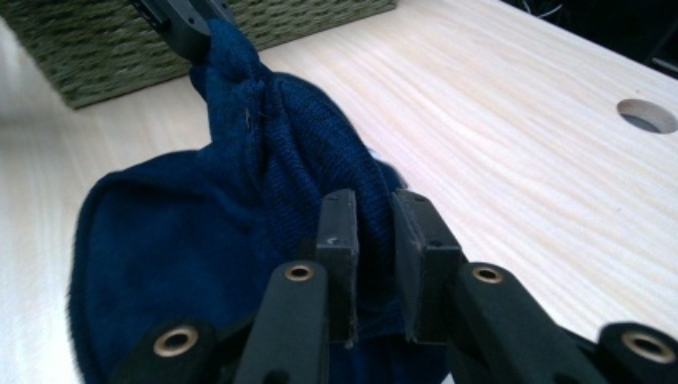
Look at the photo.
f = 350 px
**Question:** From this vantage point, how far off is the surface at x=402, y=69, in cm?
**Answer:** 35.4

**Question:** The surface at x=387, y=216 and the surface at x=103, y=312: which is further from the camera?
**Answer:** surface at x=103, y=312

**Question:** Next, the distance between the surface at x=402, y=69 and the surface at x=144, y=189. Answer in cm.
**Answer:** 26.1

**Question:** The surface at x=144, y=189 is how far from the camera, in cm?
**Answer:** 23.8

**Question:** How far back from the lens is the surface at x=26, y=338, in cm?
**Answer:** 19.1

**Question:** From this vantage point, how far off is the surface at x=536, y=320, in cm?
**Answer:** 5.7

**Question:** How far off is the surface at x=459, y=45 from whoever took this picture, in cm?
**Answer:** 38.5

